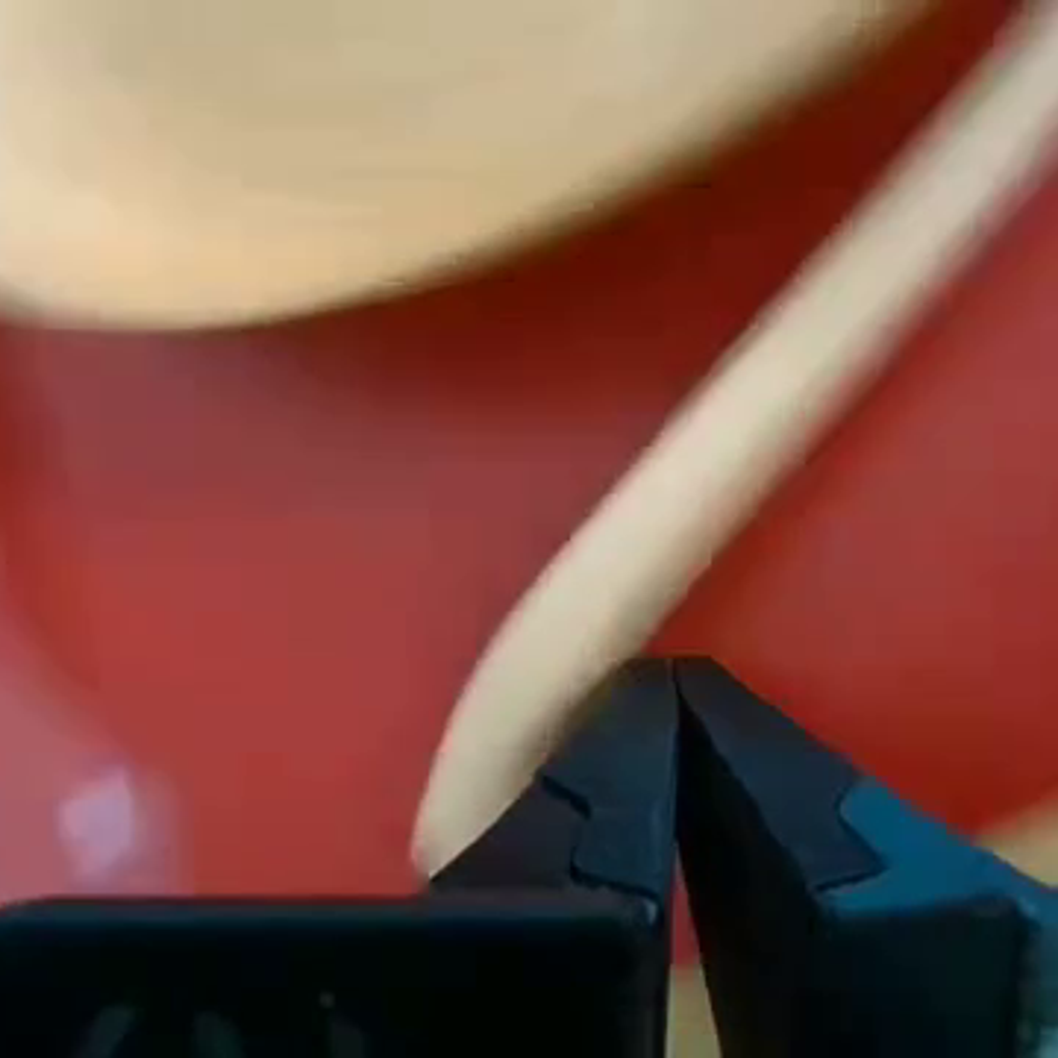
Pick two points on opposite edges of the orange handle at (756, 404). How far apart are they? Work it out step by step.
Physical span ≈ 1.5 cm
Edge pixels: (715, 369), (809, 449)
Apparent span = sqrt((809 - 715)^2 + (449 - 369)^2) = 123 px
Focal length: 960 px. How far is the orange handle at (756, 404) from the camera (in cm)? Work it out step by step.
Distance = focal length * physical span / apparent span = 960 * 1.5 / 123 = 11.7 cm
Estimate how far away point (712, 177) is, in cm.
12.1
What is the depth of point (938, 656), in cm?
10.7
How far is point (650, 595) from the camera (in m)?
0.116
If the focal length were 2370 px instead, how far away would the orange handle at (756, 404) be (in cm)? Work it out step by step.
Distance = focal length * physical span / apparent span = 2370 * 1.5 / 123 = 28.9 cm
